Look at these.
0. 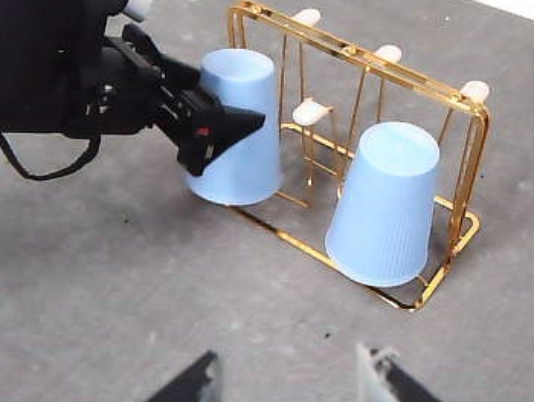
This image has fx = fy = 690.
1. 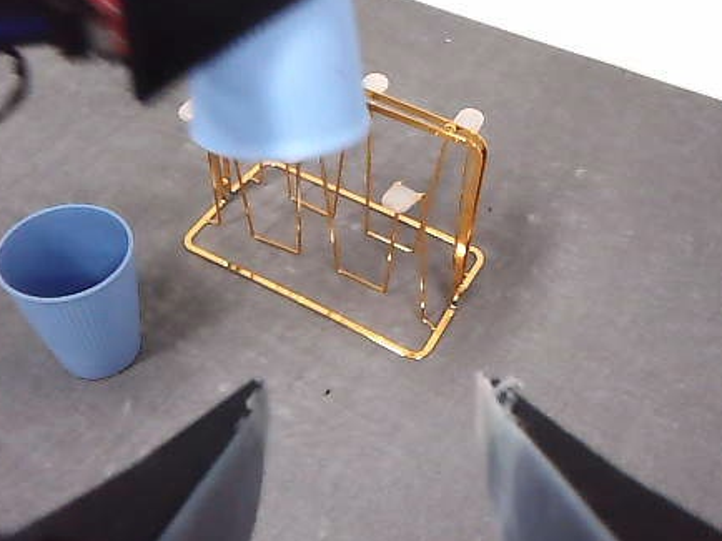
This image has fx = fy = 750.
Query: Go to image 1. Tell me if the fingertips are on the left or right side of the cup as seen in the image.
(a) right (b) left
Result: (a)
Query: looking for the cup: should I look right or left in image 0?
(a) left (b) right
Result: (b)
